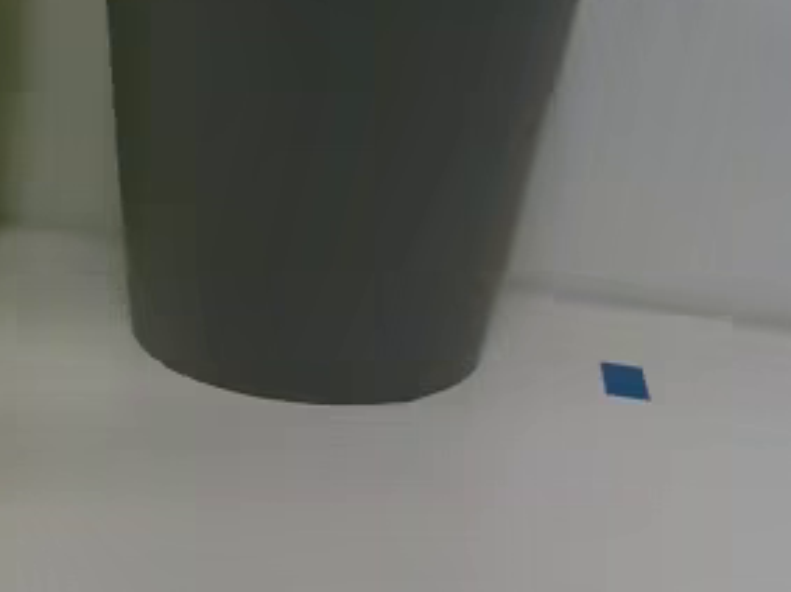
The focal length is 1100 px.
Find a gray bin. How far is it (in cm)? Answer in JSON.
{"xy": [342, 12], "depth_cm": 35.8}
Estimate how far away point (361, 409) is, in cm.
43.4
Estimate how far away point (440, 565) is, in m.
0.339
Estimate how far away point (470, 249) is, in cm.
42.5
